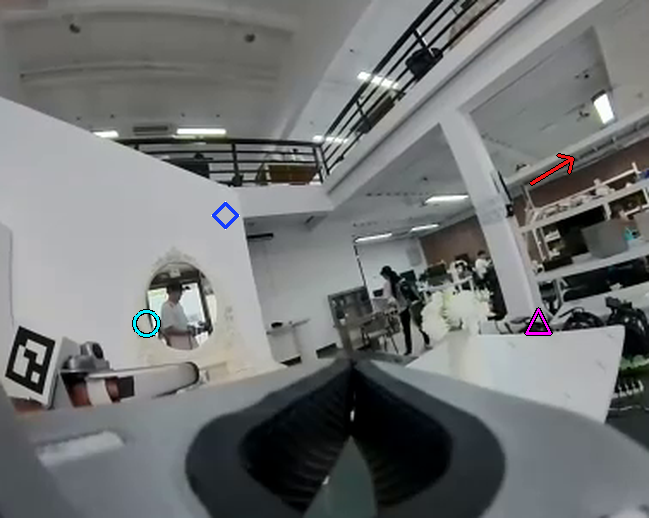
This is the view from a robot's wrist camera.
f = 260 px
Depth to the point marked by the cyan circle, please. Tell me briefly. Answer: Approximately 147 cm.
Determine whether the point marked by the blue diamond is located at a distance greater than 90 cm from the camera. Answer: Yes
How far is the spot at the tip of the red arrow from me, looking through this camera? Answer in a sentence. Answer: I'd estimate 151 cm.
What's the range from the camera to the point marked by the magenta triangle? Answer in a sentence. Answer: The depth is 162 cm.
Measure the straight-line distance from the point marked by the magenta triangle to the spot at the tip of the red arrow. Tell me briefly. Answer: Somewhere around 139 cm.
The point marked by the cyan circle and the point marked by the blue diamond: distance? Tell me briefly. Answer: Looks like 95 cm.
